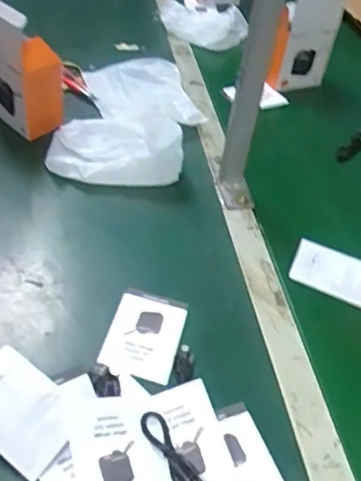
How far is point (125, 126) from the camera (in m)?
0.805
